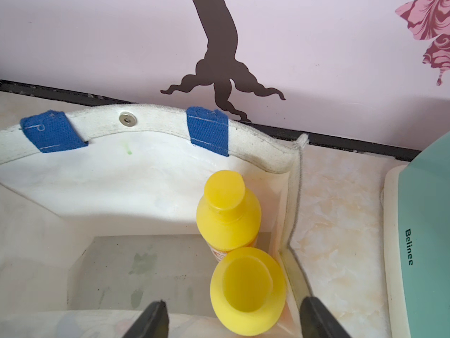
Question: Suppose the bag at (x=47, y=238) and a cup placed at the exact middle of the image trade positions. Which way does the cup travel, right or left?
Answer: left

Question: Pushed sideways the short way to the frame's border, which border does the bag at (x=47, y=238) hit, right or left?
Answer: left

